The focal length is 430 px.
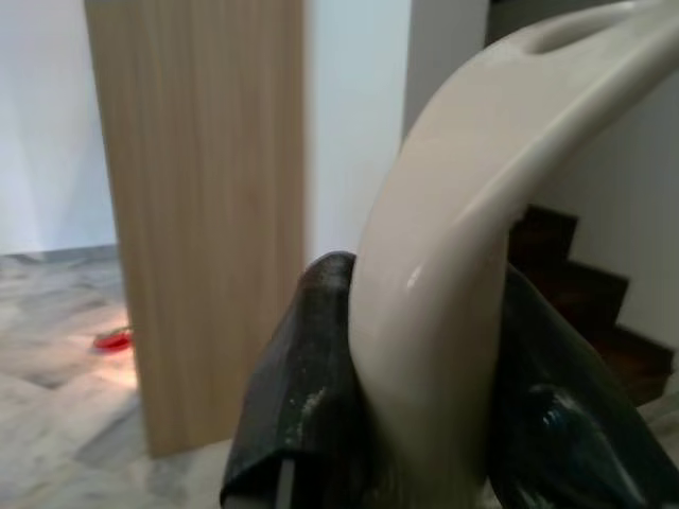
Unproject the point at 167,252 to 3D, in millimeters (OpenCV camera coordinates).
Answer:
(-402, 9, 1002)

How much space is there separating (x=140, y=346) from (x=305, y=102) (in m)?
0.72

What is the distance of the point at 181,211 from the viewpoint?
0.99 meters

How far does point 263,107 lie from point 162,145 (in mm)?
242

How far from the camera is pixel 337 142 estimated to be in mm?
889

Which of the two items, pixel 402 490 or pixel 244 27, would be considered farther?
pixel 244 27

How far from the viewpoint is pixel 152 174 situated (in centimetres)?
94.6

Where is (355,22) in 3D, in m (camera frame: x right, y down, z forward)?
(0.033, -0.437, 0.828)

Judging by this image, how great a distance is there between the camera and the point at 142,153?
93.1 centimetres

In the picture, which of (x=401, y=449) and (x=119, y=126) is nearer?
(x=401, y=449)

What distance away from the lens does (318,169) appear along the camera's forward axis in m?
0.99

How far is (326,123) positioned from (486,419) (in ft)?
3.02

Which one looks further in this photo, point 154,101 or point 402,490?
point 154,101

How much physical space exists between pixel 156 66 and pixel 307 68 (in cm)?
32.9

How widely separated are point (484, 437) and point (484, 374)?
11 mm

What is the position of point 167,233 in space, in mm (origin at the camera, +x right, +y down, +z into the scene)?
(-397, -35, 988)

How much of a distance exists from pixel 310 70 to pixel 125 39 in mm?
389

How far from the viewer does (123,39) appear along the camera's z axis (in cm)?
88.4

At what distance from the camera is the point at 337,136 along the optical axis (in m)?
0.89

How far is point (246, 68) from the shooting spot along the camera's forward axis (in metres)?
0.97

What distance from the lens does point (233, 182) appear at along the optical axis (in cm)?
101.1
